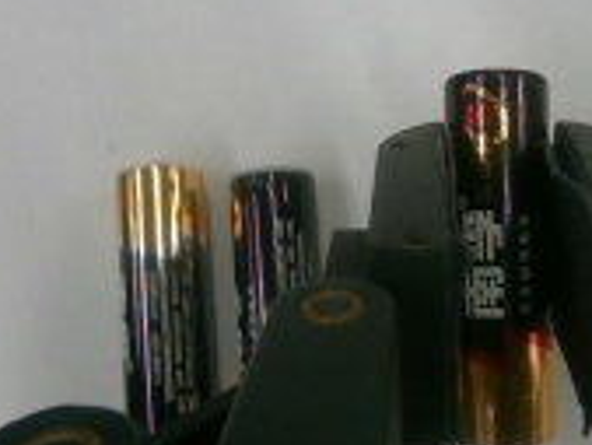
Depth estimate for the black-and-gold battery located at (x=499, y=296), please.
3.6 in
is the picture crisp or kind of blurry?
kind of blurry
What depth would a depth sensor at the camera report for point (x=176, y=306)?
5.1 in
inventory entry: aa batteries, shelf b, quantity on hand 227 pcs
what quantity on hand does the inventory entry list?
227 pcs
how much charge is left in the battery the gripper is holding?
can't tell from a photo
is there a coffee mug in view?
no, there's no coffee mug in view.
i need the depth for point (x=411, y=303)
2.9 in
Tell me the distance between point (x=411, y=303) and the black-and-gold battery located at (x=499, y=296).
0.9 in
